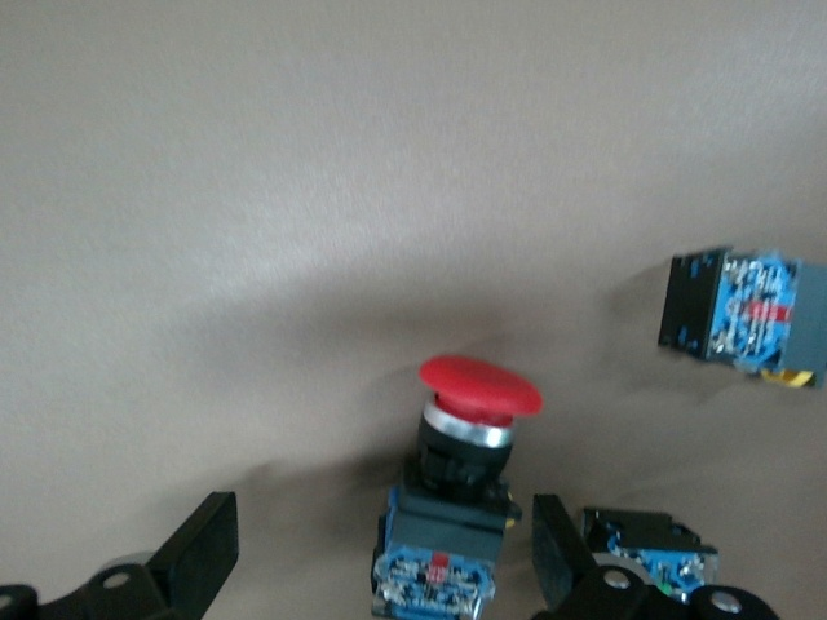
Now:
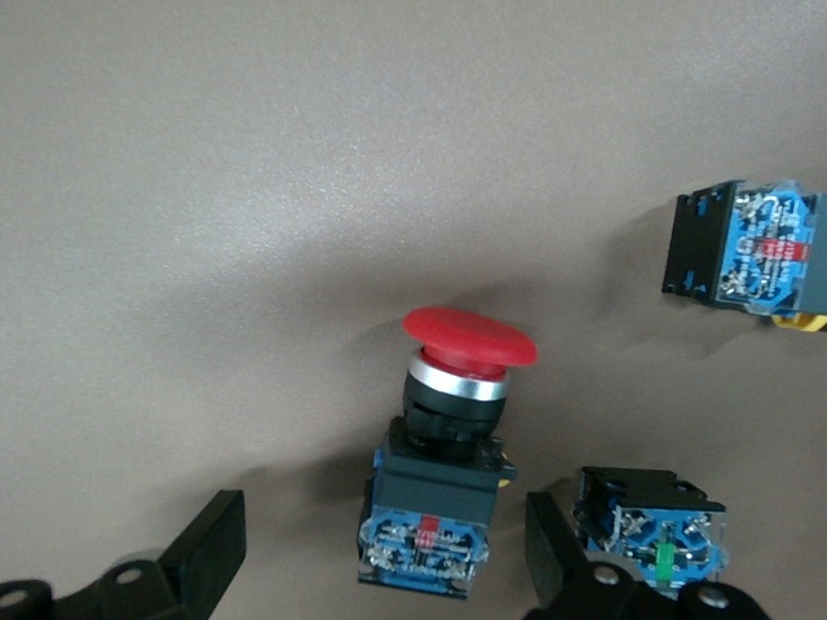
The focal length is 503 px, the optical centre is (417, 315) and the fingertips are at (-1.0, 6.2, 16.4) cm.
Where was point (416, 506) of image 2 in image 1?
[428, 543]
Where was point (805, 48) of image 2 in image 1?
[786, 128]
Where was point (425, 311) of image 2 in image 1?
[439, 361]
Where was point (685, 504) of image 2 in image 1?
[680, 546]
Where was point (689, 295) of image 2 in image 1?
[683, 349]
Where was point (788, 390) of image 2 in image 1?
[776, 439]
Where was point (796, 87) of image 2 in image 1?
[779, 162]
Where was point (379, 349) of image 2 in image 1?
[392, 382]
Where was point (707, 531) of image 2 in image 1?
[701, 573]
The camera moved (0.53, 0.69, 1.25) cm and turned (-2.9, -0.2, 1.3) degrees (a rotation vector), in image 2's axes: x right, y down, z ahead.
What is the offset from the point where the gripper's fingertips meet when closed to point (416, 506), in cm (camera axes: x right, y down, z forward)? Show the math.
In image 1: (428, 543)
Lens distortion: small
With the camera's turn undone = (428, 543) rotated by (2.9, 0.2, -1.3) degrees = (434, 513)
Disparity in x = 434 − 416 = 18 px
Pixels from centre = 434 − 417 = 17 px
Depth = (focal length × move right − pixels from centre × move ahead) / disparity = (503 × 0.53 − 17 × 1.25) / 18 = (266.59 − 21.25) / 18 = 245.34 / 18 = 13.6 cm
Right of the camera = (x − centre x) × depth / focal length = (416 − 417) × 13.6 / 503 = 0.0 cm
Down from the camera = (y − centre y) × depth / focal length = (506 − 315) × 13.6 / 503 = 5.2 cm
From the fingertips = (right, down, depth) − fingertips = (0.0, 5.2, 13.6) − (-1.0, 6.2, 16.4) = (1.0, -1.0, -2.8) cm
Is that point where the fingertips would close? maybe
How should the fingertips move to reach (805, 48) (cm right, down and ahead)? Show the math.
In image 1: (786, 128)
Lens distortion: small
With the camera's turn undone = (786, 128) rotated by (2.9, 0.2, -1.3) degrees = (792, 89)
Disparity in y = 89 − 48 = 41 px
Pixels from centre = 89 − 315 = -226 px
Depth = (focal length × move down − pixels from centre × move ahead) / disparity = (503 × 0.69 − (-226) × 1.25) / 41 = (347.07 − (-282.5)) / 41 = 629.57 / 41 = 15.4 cm
Right of the camera = (x − centre x) × depth / focal length = (805 − 417) × 15.4 / 503 = 11.9 cm
Down from the camera = (y − centre y) × depth / focal length = (48 − 315) × 15.4 / 503 = -8.2 cm
From the fingertips = (right, down, depth) − fingertips = (11.9, -8.2, 15.4) − (-1.0, 6.2, 16.4) = (12.9, -14.4, -1.0) cm
Is that point where the fingertips would close? no
